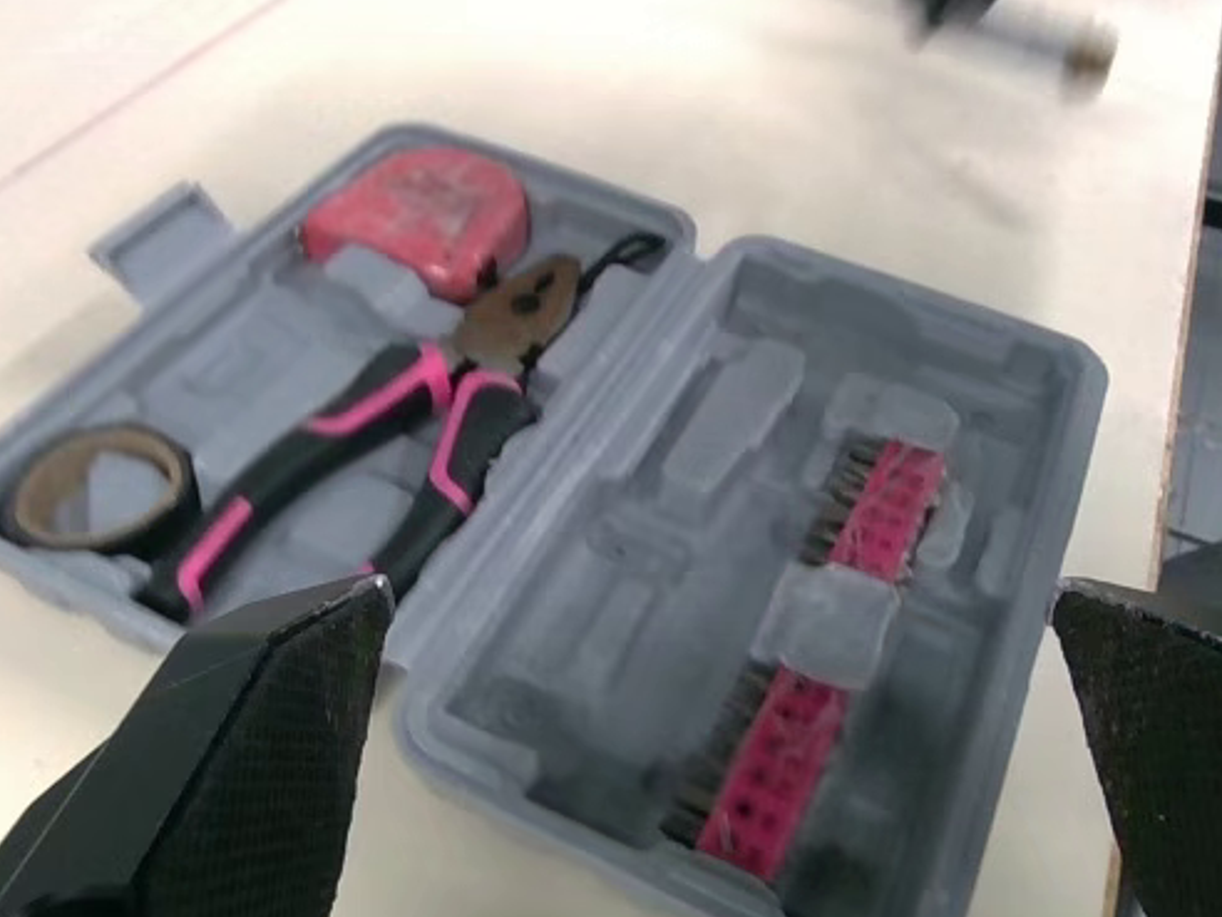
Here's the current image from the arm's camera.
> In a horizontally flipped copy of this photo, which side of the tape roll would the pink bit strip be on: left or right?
left
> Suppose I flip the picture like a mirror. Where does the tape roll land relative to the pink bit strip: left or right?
right
